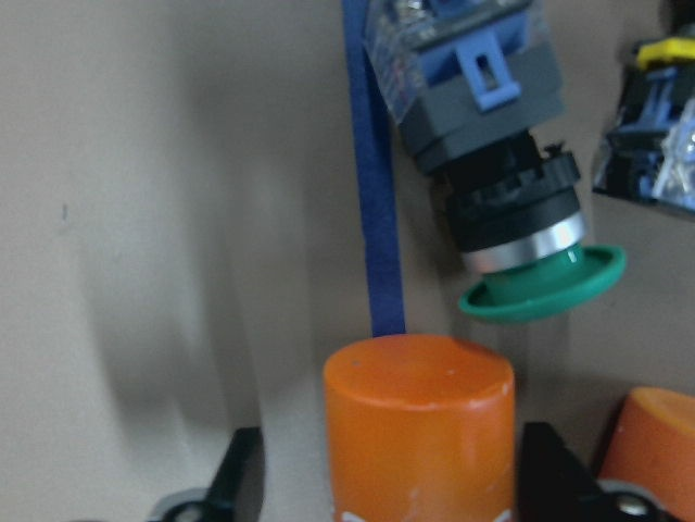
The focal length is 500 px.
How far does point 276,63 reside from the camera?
13.2 cm

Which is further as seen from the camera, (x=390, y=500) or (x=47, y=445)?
(x=47, y=445)

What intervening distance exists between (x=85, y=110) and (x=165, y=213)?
1.29 inches

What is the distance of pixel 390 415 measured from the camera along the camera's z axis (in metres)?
0.11

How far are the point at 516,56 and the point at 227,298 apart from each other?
0.10 metres

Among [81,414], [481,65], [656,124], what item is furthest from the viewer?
[81,414]

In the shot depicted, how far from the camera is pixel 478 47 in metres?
0.10

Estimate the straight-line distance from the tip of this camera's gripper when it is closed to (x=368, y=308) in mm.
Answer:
47

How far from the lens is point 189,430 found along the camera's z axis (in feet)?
0.48

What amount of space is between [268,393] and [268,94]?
0.276 feet

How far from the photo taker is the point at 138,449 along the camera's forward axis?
148 millimetres

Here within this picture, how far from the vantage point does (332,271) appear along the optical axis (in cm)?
14.3

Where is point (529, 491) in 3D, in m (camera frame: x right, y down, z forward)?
(0.051, 0.066, 0.145)

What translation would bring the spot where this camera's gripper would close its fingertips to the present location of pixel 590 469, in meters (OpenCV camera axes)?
(0.064, 0.009, 0.001)

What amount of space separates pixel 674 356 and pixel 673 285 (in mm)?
23

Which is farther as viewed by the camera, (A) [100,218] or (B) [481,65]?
(A) [100,218]

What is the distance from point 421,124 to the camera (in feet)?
0.35

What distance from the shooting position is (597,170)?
143mm

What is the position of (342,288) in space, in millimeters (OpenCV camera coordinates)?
(-2, 7, 144)

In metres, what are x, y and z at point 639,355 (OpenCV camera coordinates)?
(0.089, 0.028, 0.155)

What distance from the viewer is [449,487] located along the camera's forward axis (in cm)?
10.6

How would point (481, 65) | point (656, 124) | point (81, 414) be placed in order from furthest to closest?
point (81, 414), point (656, 124), point (481, 65)

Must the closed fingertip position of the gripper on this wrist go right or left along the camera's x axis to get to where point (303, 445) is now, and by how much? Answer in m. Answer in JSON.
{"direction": "left", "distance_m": 0.027}

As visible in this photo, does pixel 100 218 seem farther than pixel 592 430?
No

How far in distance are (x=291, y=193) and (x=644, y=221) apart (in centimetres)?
10.3

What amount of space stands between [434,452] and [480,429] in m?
0.01
